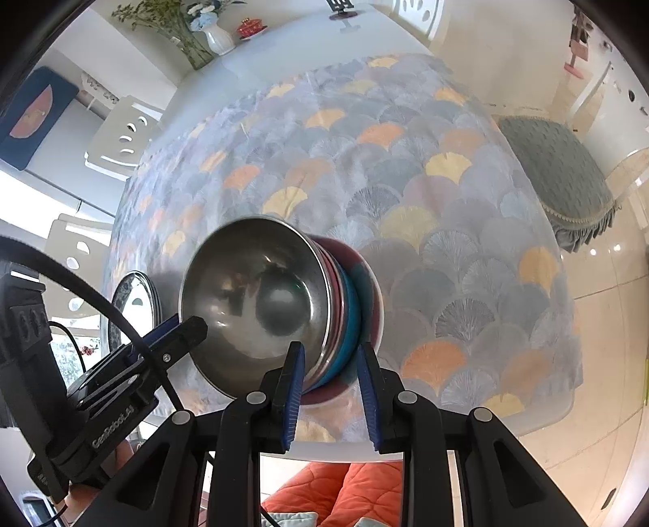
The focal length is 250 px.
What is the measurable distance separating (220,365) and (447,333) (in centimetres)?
18.4

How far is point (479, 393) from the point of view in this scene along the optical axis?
0.175m

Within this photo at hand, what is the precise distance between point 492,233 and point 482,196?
0.140 ft

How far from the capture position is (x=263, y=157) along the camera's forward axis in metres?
0.304

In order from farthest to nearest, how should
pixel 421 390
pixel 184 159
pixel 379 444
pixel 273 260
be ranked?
pixel 184 159 → pixel 421 390 → pixel 273 260 → pixel 379 444

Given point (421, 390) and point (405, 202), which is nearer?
point (421, 390)

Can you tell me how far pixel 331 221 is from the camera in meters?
0.251

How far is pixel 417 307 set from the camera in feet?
0.683

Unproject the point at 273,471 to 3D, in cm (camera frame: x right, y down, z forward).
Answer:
(-21.6, 76.6, 80.7)

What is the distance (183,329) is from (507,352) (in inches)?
10.10

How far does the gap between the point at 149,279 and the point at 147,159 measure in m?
0.385

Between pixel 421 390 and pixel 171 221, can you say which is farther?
pixel 171 221

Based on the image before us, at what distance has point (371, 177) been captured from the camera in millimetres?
249

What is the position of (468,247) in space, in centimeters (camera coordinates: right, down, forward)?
(13.3, -3.6, 20.4)

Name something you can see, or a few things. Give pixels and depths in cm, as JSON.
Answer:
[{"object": "steel bowl", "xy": [260, 300], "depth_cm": 16.7}]

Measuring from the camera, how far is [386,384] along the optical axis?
8.2 centimetres

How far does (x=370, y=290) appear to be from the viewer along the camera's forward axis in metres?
0.155

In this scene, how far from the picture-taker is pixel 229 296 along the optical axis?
0.569 ft
